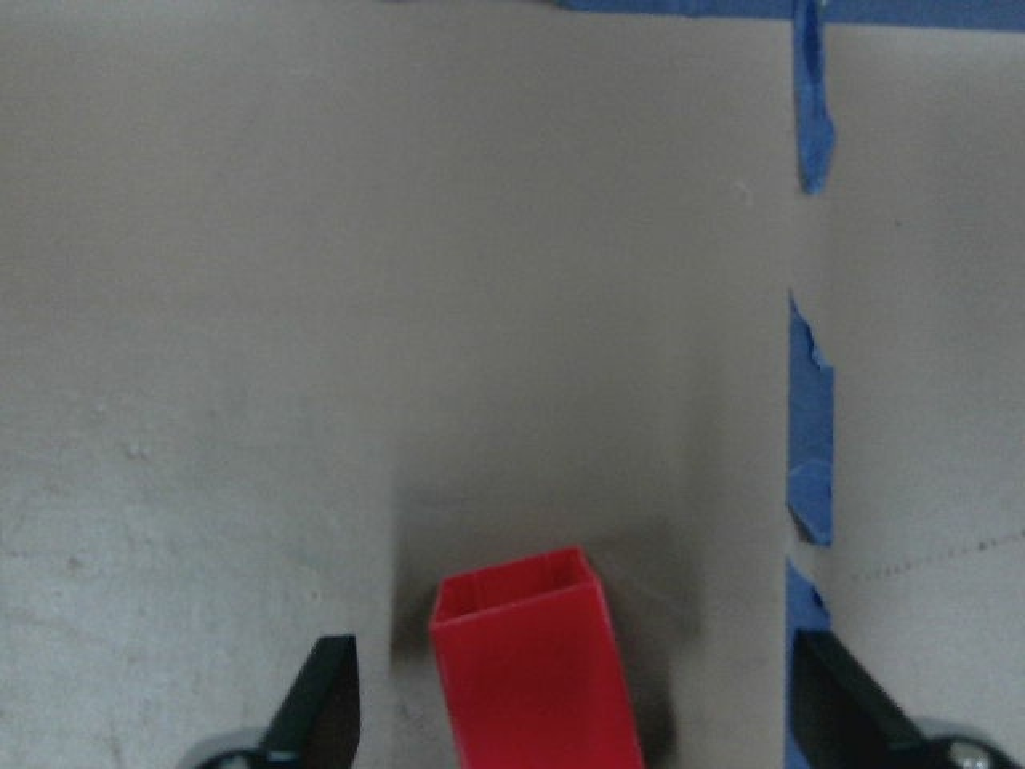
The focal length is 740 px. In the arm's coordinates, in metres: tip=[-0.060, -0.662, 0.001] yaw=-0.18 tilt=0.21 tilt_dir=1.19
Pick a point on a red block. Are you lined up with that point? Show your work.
Red block: at (521, 628)
Where the gripper would land: (570, 652)
Gap right in the image ~ -0.012 m
Gap up in the image ~ 0.013 m
Image right, in the arm's axes = (cos(yaw), sin(yaw)) = (cos(-0.18), sin(-0.18)) = (0.984, -0.179)
Image up, in the arm's axes = (-sin(yaw), cos(yaw)) = (0.179, 0.984)
Move = gap right * image right + gap up * image up = -0.012 * (0.984, -0.179) + 0.013 * (0.179, 0.984) = (-0.009, 0.015) m
Target = tip + move = (-0.060, -0.662) + (-0.009, 0.015) = (-0.069, -0.647) m
Distance to move = sqrt((-0.009)**2 + 0.015**2) = 0.017 m
Lined up (within 0.02 m)? 0.017 < 0.02, so yes
